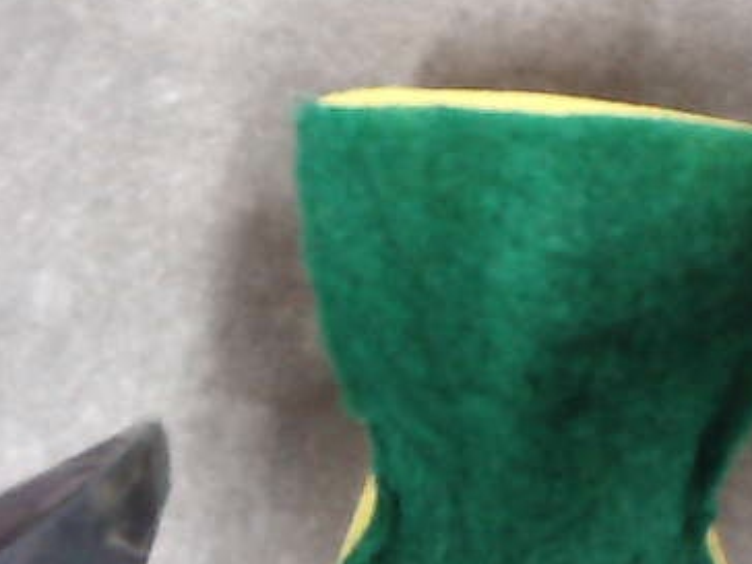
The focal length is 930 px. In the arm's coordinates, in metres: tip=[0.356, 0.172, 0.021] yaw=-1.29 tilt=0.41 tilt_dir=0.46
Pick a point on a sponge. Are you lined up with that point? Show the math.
Sponge: at (569, 290)
Going straight down, the gripper lands at: (495, 445)
Offset right in the picture ≈ 0.010 m
Offset up in the picture ≈ 0.022 m
Picture right, in the arm's axes = (cos(yaw), sin(yaw)) = (cos(-1.29), sin(-1.29)) = (0.277, -0.961)
Picture up, in the arm's axes = (-sin(yaw), cos(yaw)) = (0.961, 0.277)
Move = offset right × picture right + offset up × picture up = 0.010 × (0.277, -0.961) + 0.022 × (0.961, 0.277) = (0.024, -0.004) m
New position = tip + move = (0.356, 0.172) + (0.024, -0.004) = (0.380, 0.168) m
Length of the move = √(0.024² + (-0.004)²) = 0.024 m
Lined up (within 0.02 m)? 0.024 ≥ 0.02, so no
